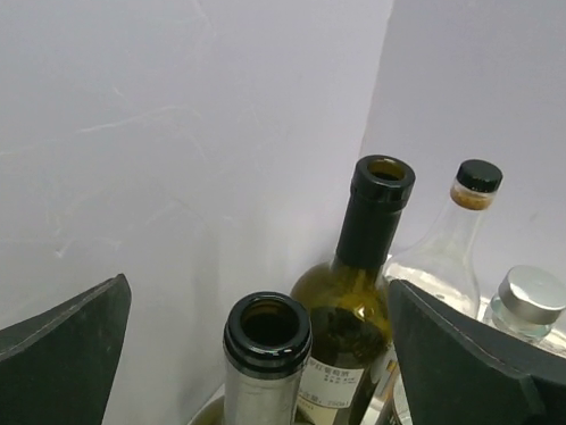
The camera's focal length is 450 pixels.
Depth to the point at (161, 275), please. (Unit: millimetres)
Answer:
around 293 millimetres
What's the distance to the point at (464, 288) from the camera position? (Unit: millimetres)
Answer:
around 346 millimetres
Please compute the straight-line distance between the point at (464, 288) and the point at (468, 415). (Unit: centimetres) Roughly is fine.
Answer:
around 28 centimetres
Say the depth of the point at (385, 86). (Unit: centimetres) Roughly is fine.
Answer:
around 52 centimetres
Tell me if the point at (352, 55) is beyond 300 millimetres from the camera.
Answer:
yes
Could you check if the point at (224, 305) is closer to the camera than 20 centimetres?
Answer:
no
